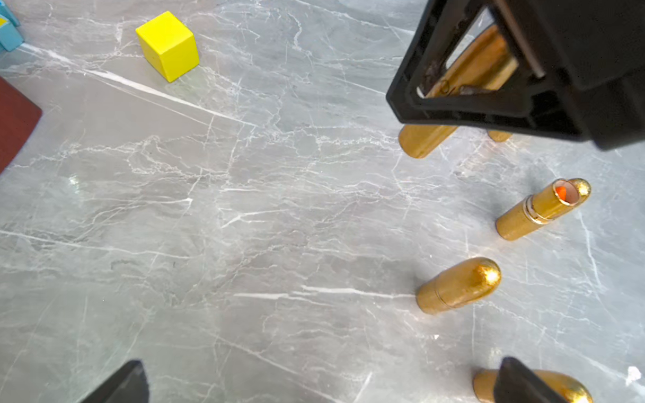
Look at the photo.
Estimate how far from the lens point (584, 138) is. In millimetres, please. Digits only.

103

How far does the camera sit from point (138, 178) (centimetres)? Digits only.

23.8

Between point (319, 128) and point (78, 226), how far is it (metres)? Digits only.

0.169

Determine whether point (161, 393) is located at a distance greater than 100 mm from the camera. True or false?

True

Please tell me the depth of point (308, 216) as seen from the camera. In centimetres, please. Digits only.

24.3

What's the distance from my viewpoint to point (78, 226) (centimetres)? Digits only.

22.2

